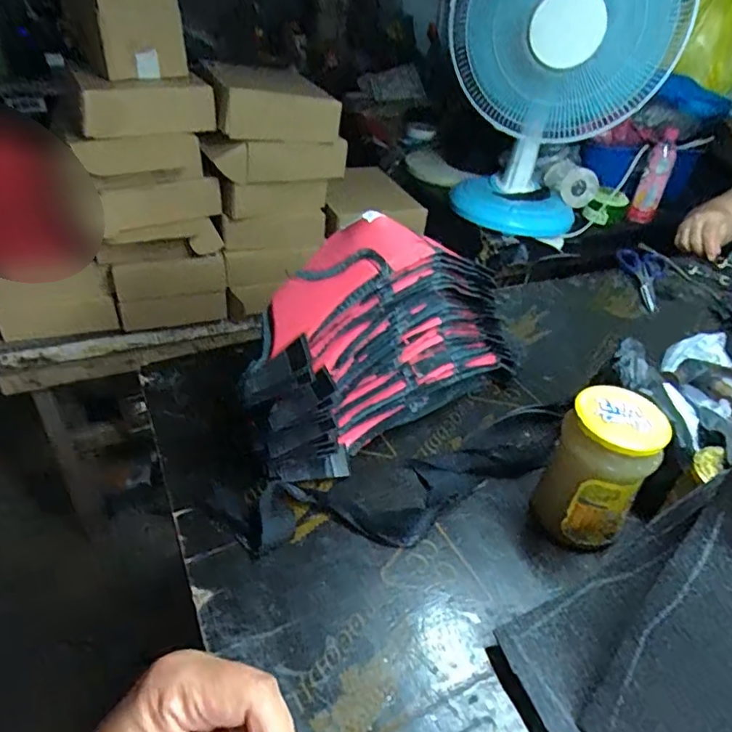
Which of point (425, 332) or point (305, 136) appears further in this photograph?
point (305, 136)

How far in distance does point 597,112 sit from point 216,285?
81.2 cm

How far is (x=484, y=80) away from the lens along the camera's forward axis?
43.39 inches

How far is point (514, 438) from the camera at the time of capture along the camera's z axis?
0.591 m

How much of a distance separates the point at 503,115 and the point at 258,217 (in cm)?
56.5

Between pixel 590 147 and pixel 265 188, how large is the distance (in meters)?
0.783

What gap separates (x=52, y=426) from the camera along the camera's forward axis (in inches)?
47.50

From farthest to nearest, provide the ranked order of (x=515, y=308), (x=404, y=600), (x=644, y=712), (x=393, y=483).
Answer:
(x=515, y=308) > (x=393, y=483) > (x=404, y=600) > (x=644, y=712)

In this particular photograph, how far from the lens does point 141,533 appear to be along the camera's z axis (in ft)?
4.281

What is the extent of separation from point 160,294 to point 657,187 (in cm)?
111.7

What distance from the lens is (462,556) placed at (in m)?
0.480

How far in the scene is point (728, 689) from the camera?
32.3 centimetres

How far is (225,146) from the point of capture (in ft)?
3.188

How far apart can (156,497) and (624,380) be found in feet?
3.700

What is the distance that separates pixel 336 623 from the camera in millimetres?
419

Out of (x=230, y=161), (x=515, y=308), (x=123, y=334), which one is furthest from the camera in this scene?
(x=123, y=334)

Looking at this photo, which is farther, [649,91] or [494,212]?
[494,212]

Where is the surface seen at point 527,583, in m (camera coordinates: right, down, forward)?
(0.137, 0.185, 0.467)

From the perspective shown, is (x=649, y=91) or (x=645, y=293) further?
(x=649, y=91)

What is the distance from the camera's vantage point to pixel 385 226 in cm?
49.6

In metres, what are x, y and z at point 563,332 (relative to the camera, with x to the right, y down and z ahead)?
(0.276, -0.046, 0.767)

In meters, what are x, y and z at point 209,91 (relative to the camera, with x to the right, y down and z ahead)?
(-0.261, -0.457, 0.915)

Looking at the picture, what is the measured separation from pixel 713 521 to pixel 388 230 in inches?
13.10
